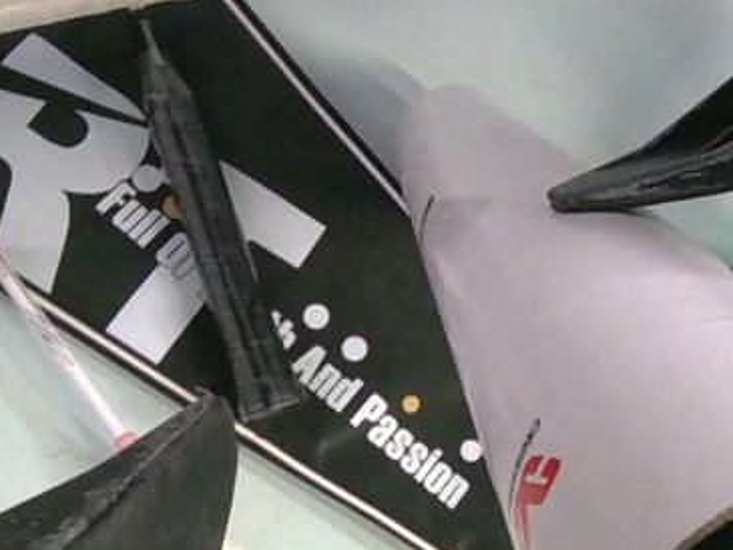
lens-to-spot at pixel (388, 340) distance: 42.9 cm
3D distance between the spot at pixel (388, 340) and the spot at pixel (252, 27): 17.9 cm
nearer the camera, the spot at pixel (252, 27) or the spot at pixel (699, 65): the spot at pixel (252, 27)
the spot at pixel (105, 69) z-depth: 44.1 cm
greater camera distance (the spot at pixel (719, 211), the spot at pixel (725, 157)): the spot at pixel (719, 211)
